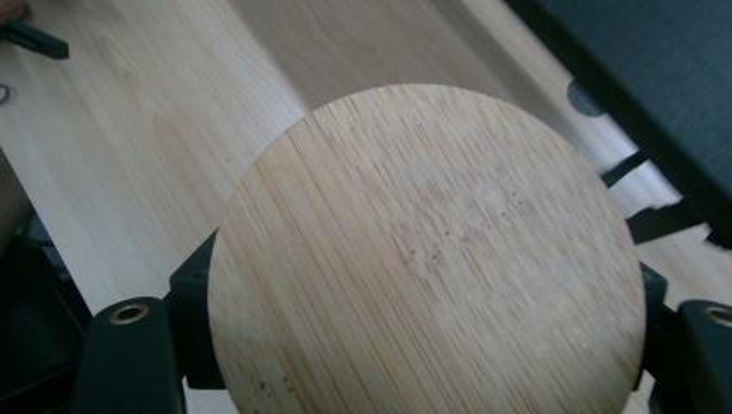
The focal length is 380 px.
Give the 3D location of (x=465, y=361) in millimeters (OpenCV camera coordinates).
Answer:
(18, 27, 66)

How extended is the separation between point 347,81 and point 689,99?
0.298 metres

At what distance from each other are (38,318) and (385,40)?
21.14 inches

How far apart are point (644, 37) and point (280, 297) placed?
181 millimetres

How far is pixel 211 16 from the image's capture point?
15.82 inches

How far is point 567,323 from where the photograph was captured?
0.067 m

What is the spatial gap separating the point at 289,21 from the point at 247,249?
40.3 centimetres

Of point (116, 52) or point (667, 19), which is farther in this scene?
point (116, 52)

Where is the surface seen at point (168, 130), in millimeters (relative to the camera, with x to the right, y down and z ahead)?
(-192, -76, 365)

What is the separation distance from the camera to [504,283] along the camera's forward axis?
68 mm

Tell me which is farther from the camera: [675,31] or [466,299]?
[675,31]

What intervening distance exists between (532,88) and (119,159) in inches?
16.77

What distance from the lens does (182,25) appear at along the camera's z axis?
1.302ft

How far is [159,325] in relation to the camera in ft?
0.221

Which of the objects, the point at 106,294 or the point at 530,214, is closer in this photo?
the point at 530,214

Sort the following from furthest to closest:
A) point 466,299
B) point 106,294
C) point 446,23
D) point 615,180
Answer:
point 446,23 > point 615,180 > point 106,294 > point 466,299

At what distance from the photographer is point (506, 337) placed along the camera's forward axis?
6.6 cm

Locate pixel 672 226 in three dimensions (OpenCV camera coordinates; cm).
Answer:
(13.3, 0.8, 16.0)

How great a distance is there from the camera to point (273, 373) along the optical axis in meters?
0.066

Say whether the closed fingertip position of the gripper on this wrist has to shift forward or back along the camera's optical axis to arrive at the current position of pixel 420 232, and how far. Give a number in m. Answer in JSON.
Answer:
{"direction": "back", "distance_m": 0.043}

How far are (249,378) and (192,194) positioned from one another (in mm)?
320

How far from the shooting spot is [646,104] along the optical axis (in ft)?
0.481

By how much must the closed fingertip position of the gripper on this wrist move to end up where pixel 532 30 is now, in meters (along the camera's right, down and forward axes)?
(0.065, -0.087, 0.052)

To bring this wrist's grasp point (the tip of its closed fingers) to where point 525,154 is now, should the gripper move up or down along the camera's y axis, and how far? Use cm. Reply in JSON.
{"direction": "up", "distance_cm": 1.9}

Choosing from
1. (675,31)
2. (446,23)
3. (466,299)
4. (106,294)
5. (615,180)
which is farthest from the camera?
(446,23)

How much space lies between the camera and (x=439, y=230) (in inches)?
2.73

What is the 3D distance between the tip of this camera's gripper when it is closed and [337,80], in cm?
31.6
